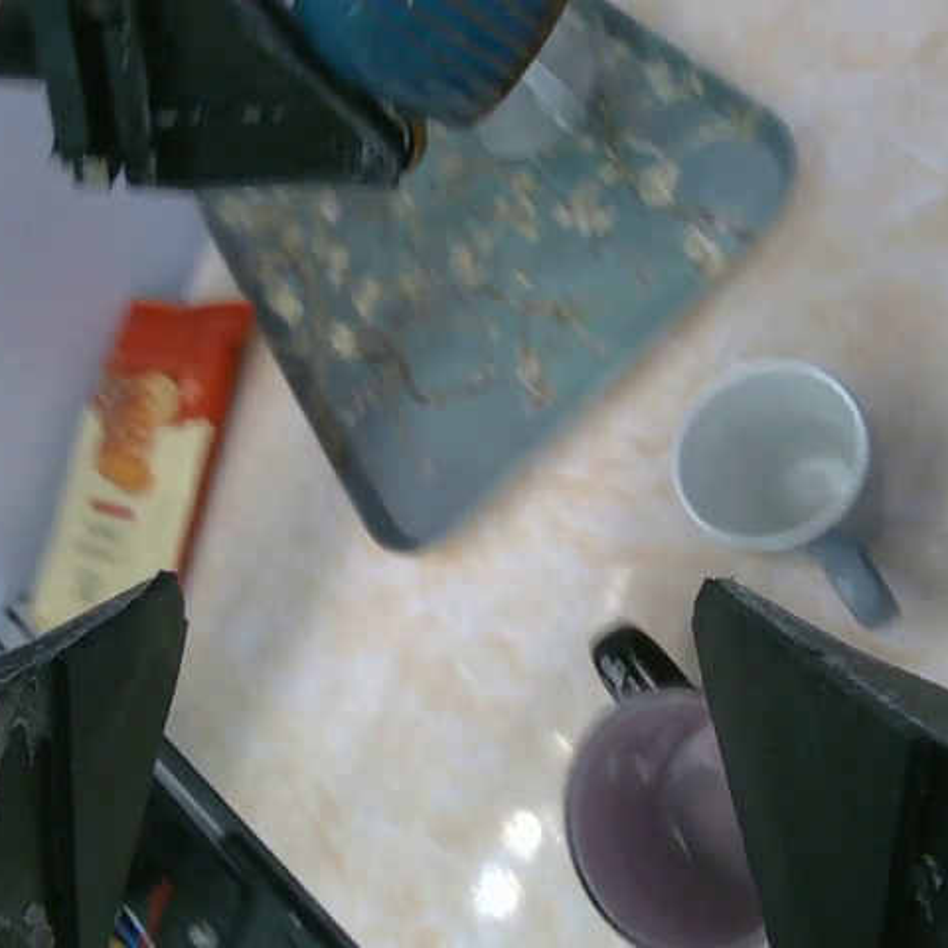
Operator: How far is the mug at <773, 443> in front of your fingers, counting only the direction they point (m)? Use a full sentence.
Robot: The gripper's remaining advance to be level with the mug at <773, 443> is 0.149 meters.
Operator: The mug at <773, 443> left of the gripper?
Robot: No
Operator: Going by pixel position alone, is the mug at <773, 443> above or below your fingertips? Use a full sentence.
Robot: In the shot, the mug at <773, 443> is above the fingertips.
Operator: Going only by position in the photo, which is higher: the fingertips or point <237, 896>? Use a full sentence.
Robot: The fingertips are higher in the photo.
